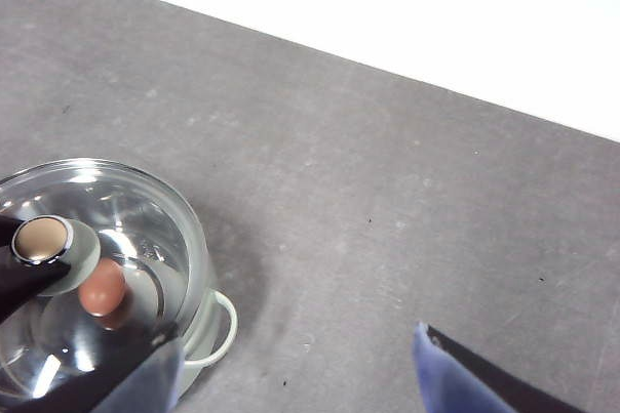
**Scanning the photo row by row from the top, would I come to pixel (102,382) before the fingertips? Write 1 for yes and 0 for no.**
0.

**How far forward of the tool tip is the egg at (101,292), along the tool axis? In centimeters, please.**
The forward offset of the egg at (101,292) from the gripper's fingertips along the gripper's pointing direction is 23.1 centimeters.

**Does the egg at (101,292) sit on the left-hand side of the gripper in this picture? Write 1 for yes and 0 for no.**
1

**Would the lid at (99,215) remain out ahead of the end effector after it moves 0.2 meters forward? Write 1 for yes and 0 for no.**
1

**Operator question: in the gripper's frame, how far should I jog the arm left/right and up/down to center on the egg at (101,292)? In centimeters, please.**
The sideways and vertical offset from the gripper's axis to the egg at (101,292) is 16.5 centimeters left and 10.5 centimeters down.

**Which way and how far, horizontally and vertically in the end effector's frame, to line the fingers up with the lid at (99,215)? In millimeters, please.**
The in-plane displacement from the gripper axis to the lid at (99,215) amounts to 195 millimeters left and 66 millimeters down.

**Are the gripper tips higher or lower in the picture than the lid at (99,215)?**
The gripper tips are lower in the picture.

